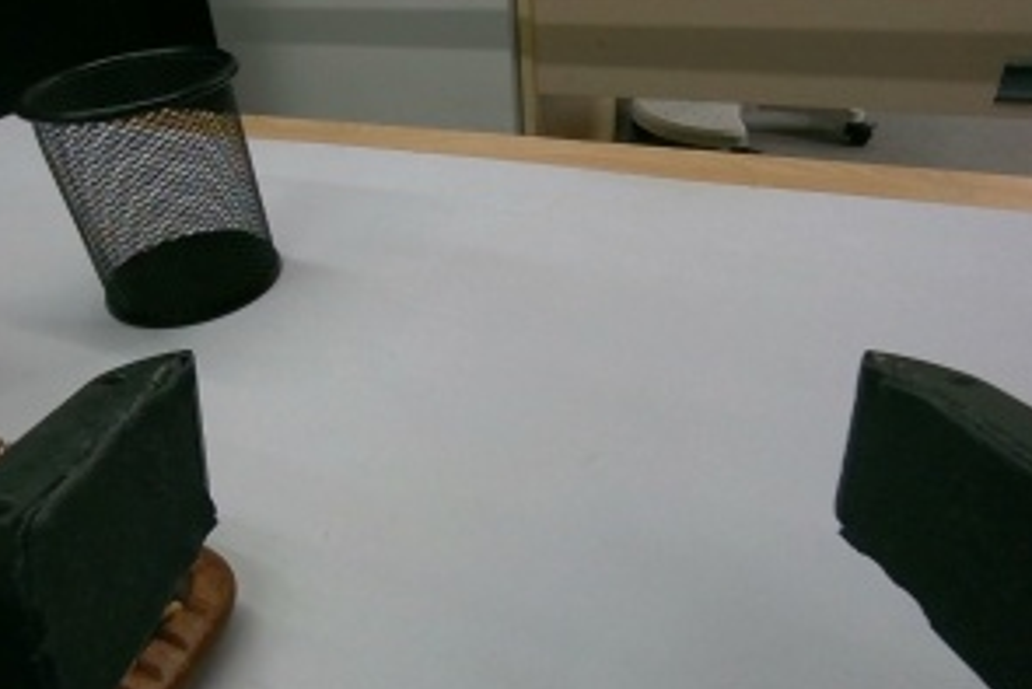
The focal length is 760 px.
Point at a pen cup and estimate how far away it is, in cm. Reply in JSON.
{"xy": [131, 117], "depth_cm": 28.1}
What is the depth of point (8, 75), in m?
1.449
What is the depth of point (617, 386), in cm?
27.0
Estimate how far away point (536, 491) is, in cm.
23.2
